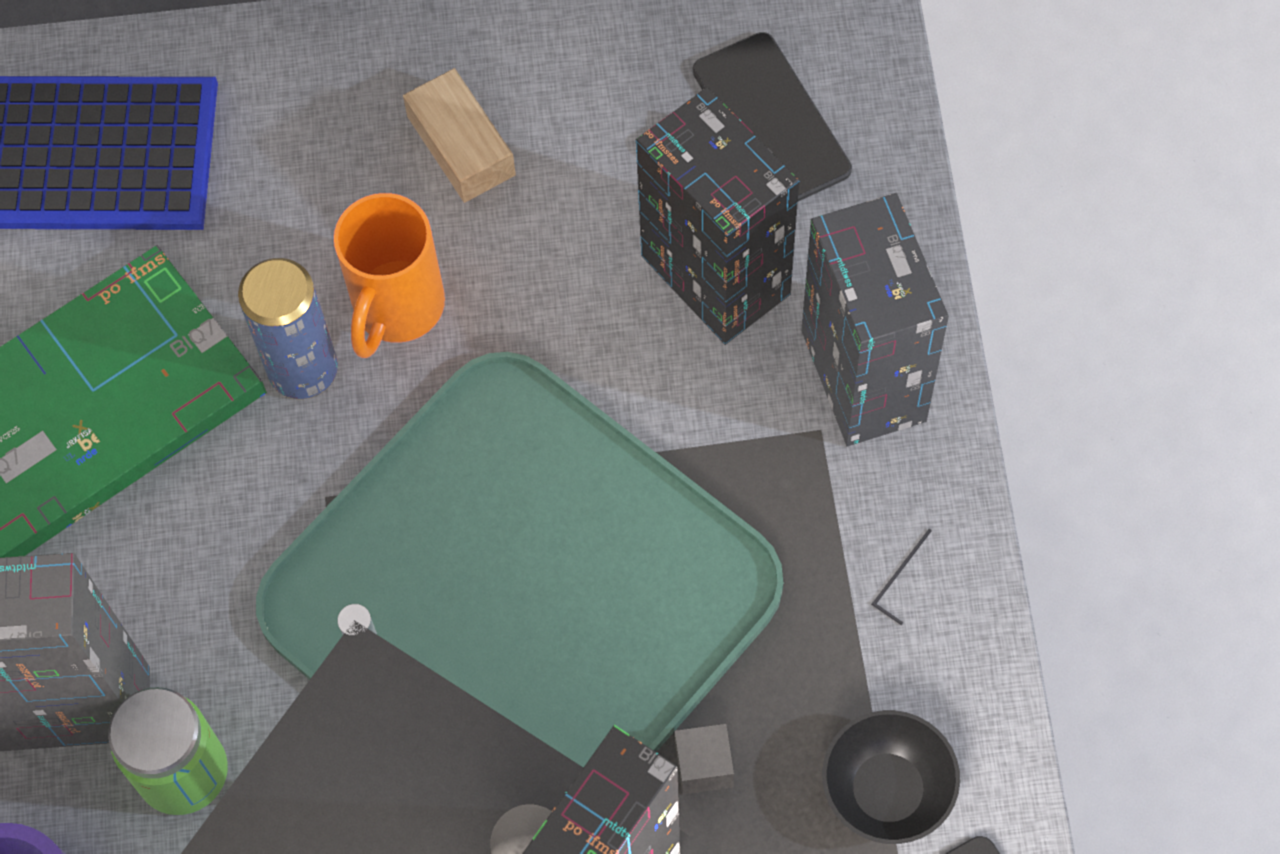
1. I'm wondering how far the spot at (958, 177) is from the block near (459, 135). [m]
0.95 metres.
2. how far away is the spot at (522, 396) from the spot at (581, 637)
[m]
0.19 metres.
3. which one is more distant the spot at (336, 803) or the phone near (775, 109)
The phone near (775, 109).
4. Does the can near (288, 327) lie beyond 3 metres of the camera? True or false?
False.
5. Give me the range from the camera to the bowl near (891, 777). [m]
1.72 metres.
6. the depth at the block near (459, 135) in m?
1.89 metres.
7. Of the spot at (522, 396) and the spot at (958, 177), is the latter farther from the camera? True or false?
True.
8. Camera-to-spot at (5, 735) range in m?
1.71 metres.
